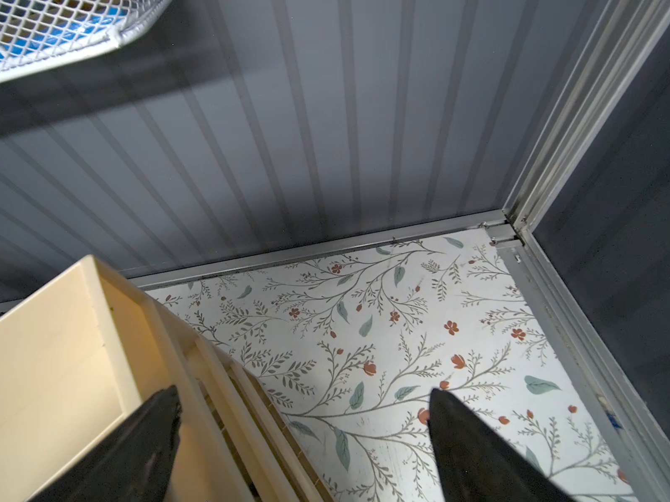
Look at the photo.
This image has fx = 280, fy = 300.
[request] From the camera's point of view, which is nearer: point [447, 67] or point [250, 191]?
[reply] point [447, 67]
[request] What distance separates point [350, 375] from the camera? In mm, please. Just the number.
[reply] 364
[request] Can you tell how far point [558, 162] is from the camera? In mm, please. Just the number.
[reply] 398
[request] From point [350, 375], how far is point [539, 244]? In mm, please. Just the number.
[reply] 351
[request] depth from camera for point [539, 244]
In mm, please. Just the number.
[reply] 471
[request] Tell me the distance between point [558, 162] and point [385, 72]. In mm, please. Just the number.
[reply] 265
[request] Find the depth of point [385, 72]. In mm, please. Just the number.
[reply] 301
